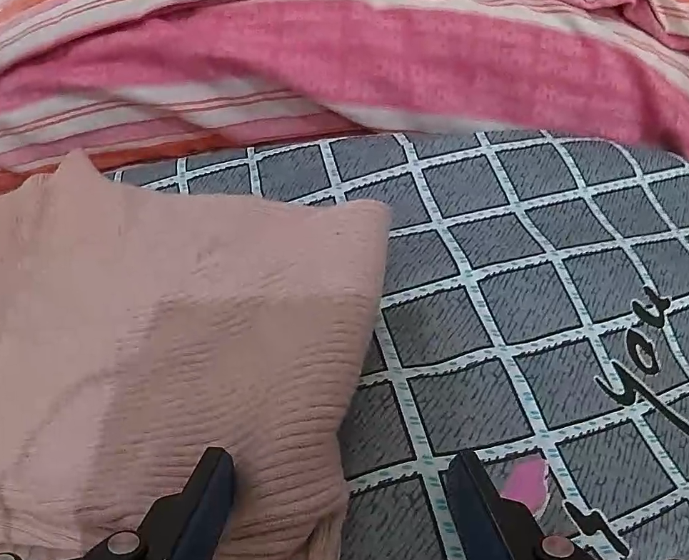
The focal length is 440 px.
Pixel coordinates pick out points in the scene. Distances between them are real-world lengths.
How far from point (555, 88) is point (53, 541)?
13.19 inches

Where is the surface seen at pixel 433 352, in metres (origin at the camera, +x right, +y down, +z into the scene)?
(0.033, 0.027, 0.160)

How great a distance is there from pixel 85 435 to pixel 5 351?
0.281ft

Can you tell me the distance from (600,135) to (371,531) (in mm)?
274

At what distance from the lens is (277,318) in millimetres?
146

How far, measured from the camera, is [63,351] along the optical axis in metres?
0.159

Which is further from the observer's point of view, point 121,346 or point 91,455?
point 121,346

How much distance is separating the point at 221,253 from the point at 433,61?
0.170 meters

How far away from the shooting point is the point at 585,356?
6.01 inches

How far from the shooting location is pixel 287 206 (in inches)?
8.54

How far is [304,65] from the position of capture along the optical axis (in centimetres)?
24.1

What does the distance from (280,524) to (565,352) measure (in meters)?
0.123

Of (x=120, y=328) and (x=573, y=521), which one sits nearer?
(x=573, y=521)

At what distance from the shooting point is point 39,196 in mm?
226

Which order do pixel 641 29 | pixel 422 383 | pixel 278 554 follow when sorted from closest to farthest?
pixel 278 554 → pixel 422 383 → pixel 641 29

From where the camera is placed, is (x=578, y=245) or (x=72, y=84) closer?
(x=578, y=245)

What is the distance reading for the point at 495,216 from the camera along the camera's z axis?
0.206 metres

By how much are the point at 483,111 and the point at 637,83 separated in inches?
4.54

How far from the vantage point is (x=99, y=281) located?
0.627ft

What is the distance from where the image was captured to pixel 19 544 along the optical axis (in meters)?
0.096

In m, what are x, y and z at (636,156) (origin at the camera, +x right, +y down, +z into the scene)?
(0.175, -0.083, 0.218)

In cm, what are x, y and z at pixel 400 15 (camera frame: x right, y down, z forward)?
(3.3, -16.3, 23.3)

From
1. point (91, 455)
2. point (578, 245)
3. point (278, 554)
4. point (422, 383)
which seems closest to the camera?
point (278, 554)
